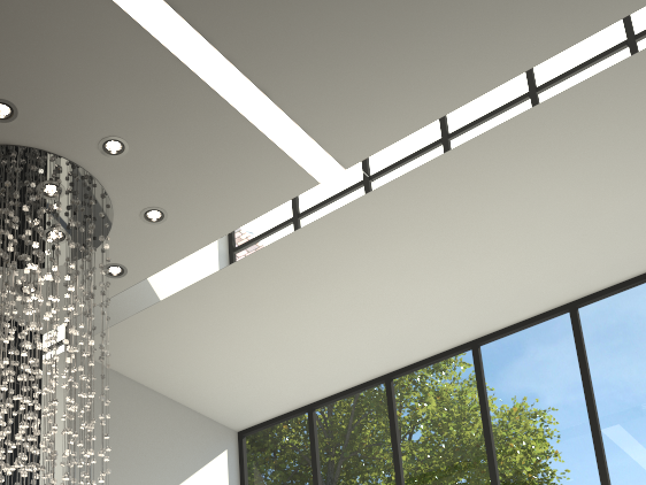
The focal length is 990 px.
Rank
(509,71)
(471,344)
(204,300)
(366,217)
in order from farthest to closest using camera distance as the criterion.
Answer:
(471,344)
(204,300)
(366,217)
(509,71)

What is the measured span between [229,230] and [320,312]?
52.6 inches

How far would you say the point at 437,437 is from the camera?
8683 mm

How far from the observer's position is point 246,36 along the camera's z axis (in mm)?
5995

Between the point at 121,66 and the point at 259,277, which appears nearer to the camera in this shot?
the point at 121,66

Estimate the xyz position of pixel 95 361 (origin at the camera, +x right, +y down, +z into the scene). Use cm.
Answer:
(-197, 99, 864)

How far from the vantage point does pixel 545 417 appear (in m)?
8.20

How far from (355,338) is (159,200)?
2.46m

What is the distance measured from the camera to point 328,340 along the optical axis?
872 centimetres

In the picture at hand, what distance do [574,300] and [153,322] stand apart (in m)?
3.45

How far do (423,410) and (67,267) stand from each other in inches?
139

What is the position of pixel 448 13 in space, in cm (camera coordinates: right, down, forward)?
(66, -118, 604)

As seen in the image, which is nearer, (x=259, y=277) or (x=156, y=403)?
(x=259, y=277)

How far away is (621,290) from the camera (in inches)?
330

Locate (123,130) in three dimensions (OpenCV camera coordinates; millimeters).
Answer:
(-1232, -672, 6458)

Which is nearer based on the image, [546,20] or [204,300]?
[546,20]

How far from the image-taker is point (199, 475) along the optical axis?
362 inches

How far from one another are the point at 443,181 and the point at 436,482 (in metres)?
2.73

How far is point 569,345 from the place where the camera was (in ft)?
27.6

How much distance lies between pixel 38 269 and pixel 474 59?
2.80 metres

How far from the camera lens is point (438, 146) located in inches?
271

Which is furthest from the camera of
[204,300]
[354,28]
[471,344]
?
[471,344]

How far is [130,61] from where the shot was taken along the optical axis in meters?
6.04
